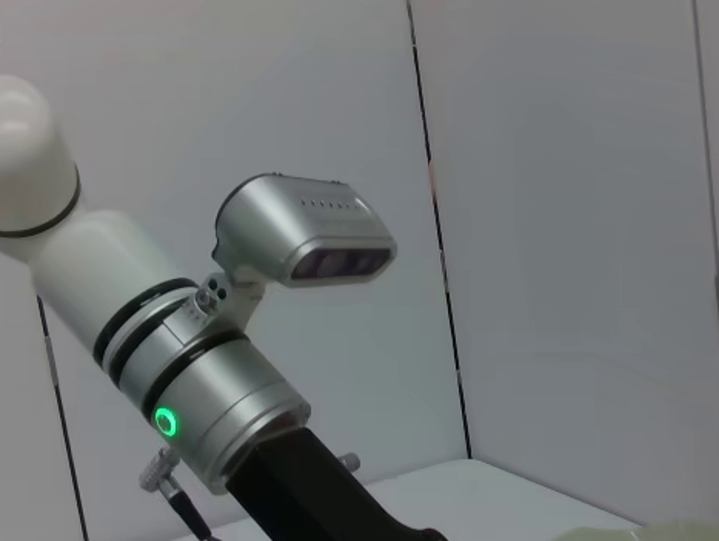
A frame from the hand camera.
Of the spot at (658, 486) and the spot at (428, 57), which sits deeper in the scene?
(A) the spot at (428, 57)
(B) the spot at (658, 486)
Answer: (A)
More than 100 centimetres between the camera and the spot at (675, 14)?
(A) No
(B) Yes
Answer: (A)
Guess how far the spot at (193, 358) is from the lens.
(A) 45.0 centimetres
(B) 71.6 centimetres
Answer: (A)
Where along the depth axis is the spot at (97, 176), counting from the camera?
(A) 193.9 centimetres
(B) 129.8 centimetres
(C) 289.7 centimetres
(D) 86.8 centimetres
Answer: (D)
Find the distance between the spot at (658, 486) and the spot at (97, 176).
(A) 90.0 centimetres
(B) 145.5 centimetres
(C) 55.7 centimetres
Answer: (C)
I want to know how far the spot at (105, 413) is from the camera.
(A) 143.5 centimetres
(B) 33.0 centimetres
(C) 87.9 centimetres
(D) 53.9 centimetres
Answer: (C)
